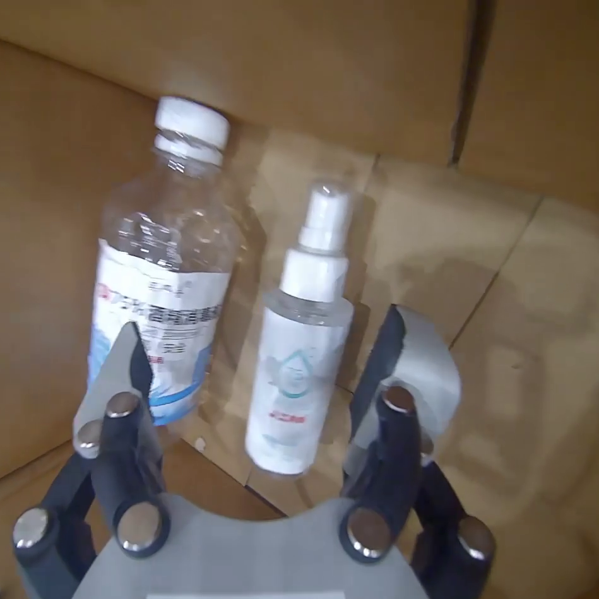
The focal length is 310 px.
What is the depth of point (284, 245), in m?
0.149
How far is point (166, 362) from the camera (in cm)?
14.8
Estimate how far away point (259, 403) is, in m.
0.136
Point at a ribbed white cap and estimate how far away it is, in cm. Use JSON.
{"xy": [184, 117], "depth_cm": 11.8}
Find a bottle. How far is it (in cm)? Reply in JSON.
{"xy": [307, 315], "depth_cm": 11.7}
